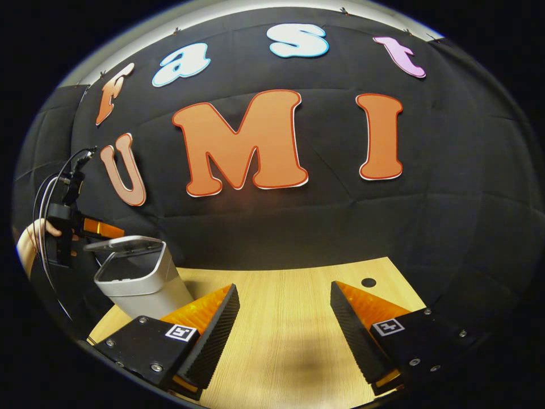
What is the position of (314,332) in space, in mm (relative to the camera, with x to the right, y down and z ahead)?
(110, 389, 364)

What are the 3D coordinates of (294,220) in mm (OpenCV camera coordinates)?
(67, 54, 556)

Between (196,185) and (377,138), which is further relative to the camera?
(196,185)

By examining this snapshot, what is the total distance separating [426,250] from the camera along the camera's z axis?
1.814 ft

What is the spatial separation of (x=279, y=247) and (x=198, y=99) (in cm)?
60.4

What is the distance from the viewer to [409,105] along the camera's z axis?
1.177 ft

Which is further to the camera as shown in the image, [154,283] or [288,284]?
[288,284]

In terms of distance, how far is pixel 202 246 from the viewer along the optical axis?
2.066ft

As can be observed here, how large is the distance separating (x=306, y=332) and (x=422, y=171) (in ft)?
2.19

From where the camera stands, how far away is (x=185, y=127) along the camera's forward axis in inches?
17.69

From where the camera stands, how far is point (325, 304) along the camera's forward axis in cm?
46.3

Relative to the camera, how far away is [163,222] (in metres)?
0.59

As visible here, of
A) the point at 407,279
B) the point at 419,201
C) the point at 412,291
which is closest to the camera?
the point at 412,291

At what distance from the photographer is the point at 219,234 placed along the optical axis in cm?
60.4

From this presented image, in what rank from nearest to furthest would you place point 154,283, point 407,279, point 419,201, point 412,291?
1. point 154,283
2. point 412,291
3. point 419,201
4. point 407,279

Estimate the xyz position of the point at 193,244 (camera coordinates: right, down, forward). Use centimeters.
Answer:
(-29.6, 16.7, 62.3)

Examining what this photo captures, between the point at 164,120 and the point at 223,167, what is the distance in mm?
283

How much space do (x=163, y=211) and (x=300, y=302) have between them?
586mm

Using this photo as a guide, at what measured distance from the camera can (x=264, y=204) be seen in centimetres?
54.1

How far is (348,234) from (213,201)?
45.6cm

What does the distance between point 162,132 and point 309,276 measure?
76.0 cm

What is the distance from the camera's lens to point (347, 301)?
10.1 cm

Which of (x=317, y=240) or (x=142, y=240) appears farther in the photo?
(x=317, y=240)
